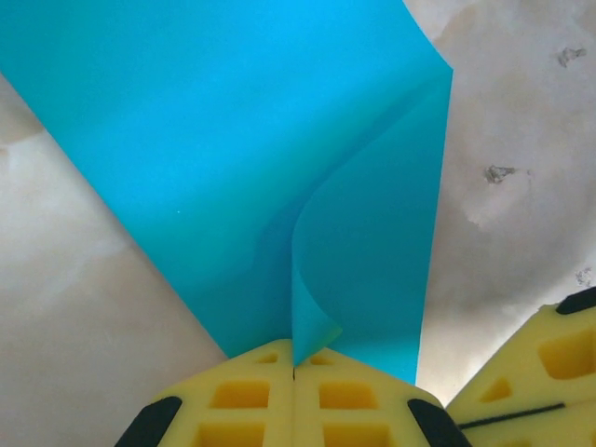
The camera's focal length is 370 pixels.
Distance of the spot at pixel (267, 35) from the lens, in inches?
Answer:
~3.5 in.
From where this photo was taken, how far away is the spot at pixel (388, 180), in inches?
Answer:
~3.9 in.
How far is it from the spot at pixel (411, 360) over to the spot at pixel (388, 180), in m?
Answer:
~0.052 m.
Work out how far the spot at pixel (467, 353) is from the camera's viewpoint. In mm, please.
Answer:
~114 mm.
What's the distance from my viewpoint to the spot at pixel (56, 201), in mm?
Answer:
~77 mm.
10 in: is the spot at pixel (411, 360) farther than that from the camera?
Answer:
No.
